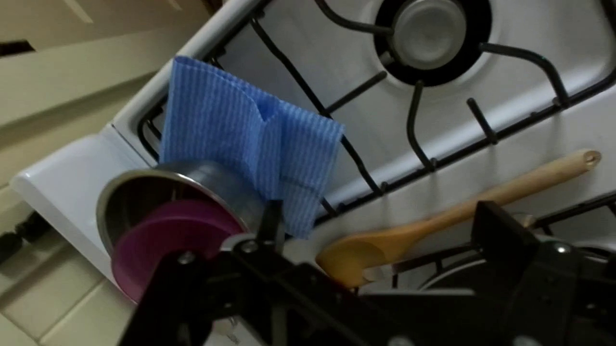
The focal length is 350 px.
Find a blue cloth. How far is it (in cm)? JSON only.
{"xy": [236, 128], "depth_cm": 35.2}
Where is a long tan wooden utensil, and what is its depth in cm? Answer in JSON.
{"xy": [371, 249], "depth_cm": 41.2}
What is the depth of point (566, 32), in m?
0.284
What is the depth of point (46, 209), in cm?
41.8
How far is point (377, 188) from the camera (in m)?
0.392
